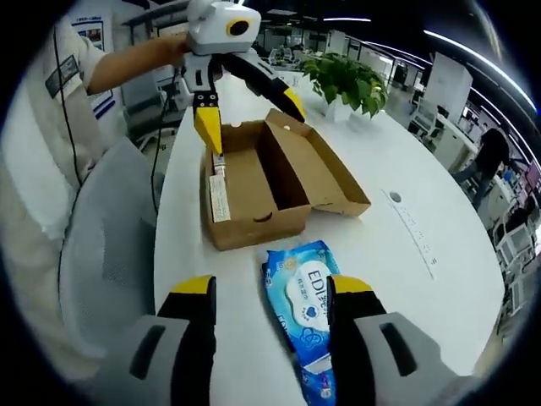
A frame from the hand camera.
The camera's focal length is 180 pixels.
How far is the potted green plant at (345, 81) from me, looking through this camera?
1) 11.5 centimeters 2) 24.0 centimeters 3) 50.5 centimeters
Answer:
3)
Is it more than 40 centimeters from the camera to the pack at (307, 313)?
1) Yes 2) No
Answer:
2)
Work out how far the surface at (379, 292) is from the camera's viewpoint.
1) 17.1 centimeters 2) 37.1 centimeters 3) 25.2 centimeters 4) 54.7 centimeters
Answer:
3)
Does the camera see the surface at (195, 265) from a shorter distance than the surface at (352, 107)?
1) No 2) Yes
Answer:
2)
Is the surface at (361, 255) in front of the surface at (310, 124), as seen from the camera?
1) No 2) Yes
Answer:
2)
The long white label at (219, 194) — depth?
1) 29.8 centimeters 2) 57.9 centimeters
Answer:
1)
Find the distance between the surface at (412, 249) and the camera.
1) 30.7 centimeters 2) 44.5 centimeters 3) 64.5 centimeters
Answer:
1)
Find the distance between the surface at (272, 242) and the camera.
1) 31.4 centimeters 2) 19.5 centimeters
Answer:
1)
